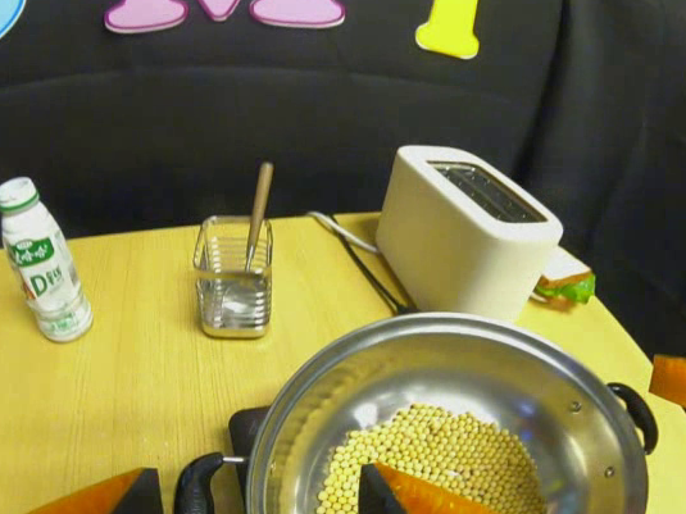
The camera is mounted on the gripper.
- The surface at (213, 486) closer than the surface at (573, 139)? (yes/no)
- Yes.
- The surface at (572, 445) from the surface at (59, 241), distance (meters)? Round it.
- 0.49 m.
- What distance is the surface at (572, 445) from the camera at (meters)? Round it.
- 0.25 m.
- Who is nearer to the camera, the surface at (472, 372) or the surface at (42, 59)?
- The surface at (472, 372).
